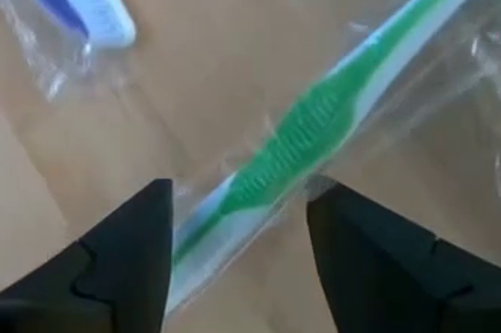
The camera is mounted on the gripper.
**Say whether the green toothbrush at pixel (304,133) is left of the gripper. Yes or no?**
No

